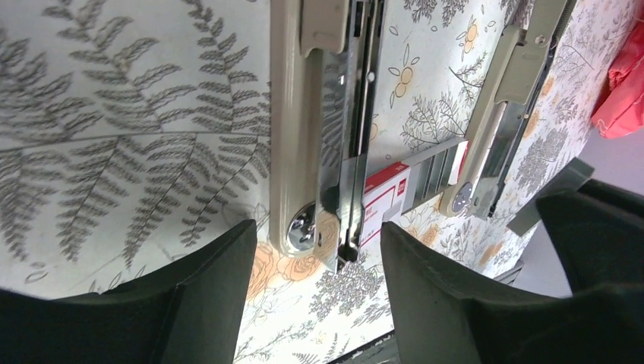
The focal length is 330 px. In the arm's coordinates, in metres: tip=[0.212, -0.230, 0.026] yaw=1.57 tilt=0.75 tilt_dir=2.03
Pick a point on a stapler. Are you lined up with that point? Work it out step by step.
Stapler: at (325, 30)
Going straight down, the gripper lands at: (318, 226)
Error right in the picture ≈ 0.001 m
Error up in the picture ≈ 0.082 m
Picture right, in the arm's axes = (cos(yaw), sin(yaw)) = (cos(1.57), sin(1.57)) = (0.001, 1.000)
Picture up, in the arm's axes = (-sin(yaw), cos(yaw)) = (-1.000, 0.001)
Move = error right * picture right + error up * picture up = 0.001 * (0.001, 1.000) + 0.082 * (-1.000, 0.001) = (-0.082, 0.001) m
Goal = tip + move = (0.212, -0.230) + (-0.082, 0.001) = (0.130, -0.229) m
Distance to move = sqrt((-0.082)^2 + 0.001^2) = 0.082 m
Lined up (within 0.02 m)? 0.082 >= 0.02, so no
